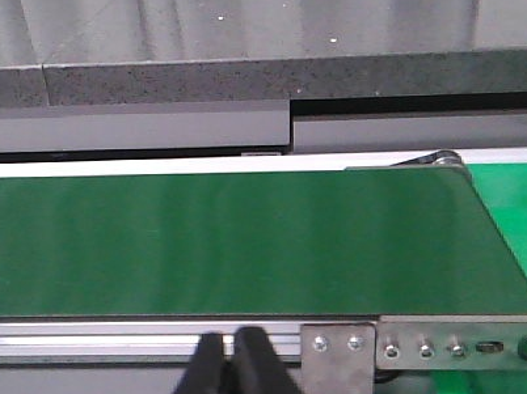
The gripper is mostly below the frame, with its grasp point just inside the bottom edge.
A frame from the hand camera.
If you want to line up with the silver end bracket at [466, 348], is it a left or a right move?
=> right
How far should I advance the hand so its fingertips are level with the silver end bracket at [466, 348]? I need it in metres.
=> 0.148
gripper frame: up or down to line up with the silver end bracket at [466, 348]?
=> down
